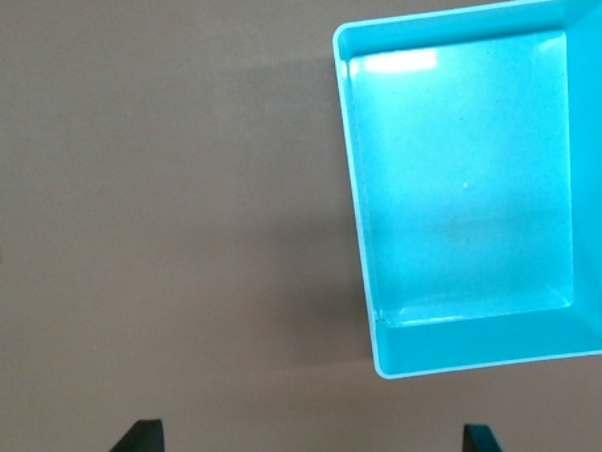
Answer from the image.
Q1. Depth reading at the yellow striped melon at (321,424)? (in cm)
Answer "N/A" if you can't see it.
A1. N/A

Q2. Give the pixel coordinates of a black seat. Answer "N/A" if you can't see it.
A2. N/A

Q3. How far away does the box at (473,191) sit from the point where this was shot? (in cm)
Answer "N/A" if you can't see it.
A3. Roughly 52.5 cm from the viewpoint.

